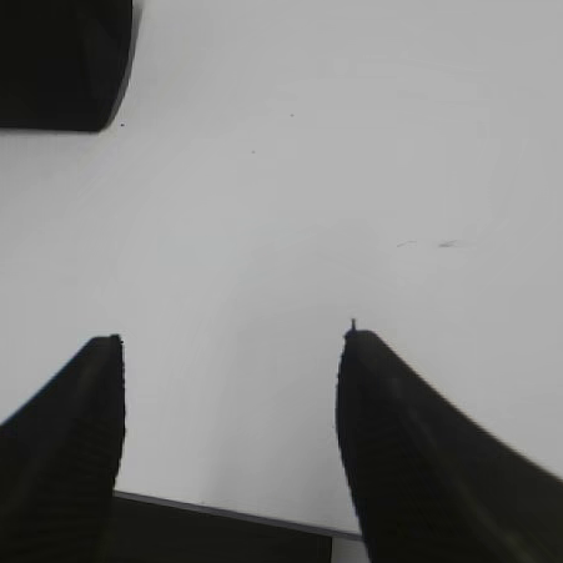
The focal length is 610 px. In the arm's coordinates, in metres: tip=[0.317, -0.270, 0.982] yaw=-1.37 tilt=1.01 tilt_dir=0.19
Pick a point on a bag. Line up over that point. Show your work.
Bag: pixel (33, 56)
Where the gripper would land: (220, 553)
Error right in the image ≈ -0.119 m
Error up in the image ≈ 0.273 m
Image right, in the arm's axes = (cos(yaw), sin(yaw)) = (cos(-1.37), sin(-1.37)) = (0.199, -0.980)
Image up, in the arm's axes = (-sin(yaw), cos(yaw)) = (0.980, 0.199)
Move = error right * image right + error up * image up = -0.119 * (0.199, -0.980) + 0.273 * (0.980, 0.199) = (0.244, 0.171) m
Goal = tip + move = (0.317, -0.270) + (0.244, 0.171) = (0.561, -0.099) m
Length of the move = sqrt(0.244^2 + 0.171^2) = 0.298 m
Lined up before moving (within 0.02 m)? 0.298 >= 0.02, so no
